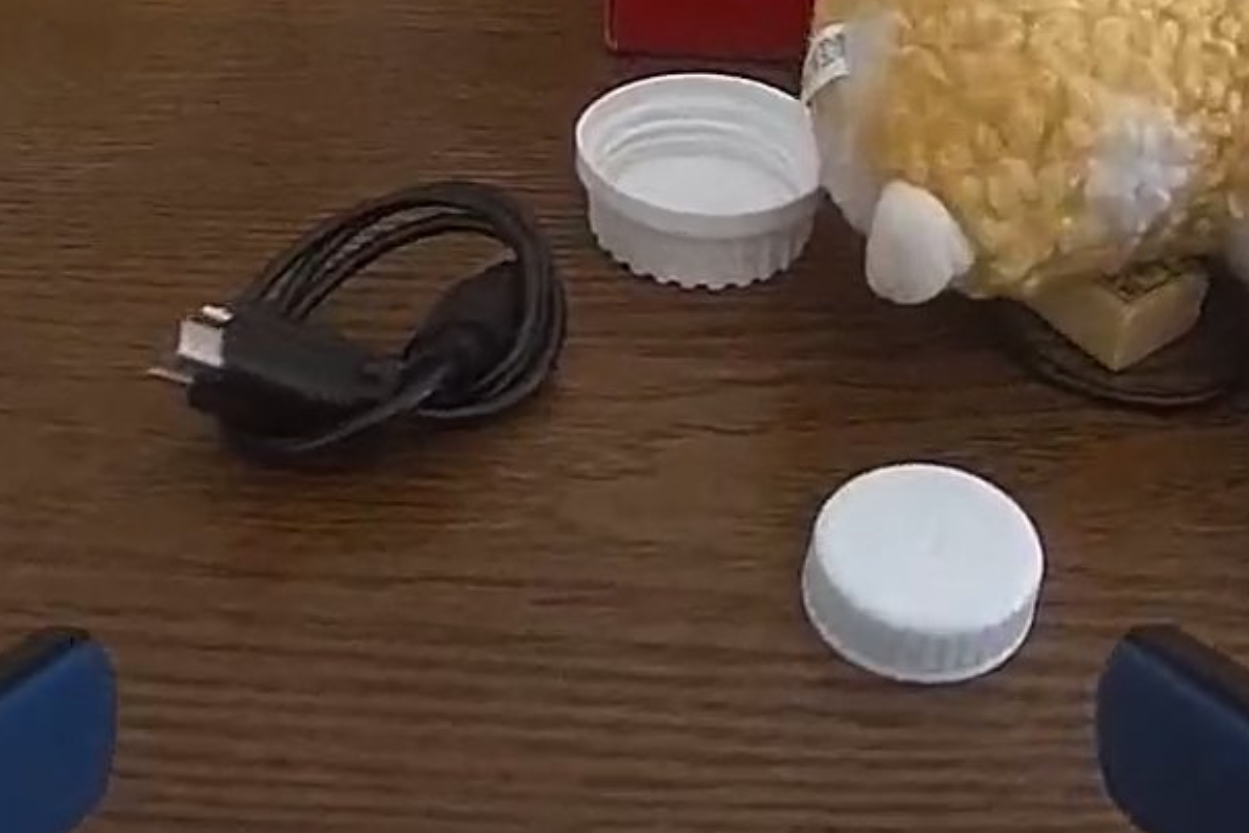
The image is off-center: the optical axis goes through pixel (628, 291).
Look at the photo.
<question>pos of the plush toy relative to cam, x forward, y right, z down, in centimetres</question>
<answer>(20.2, 8.4, -1.7)</answer>
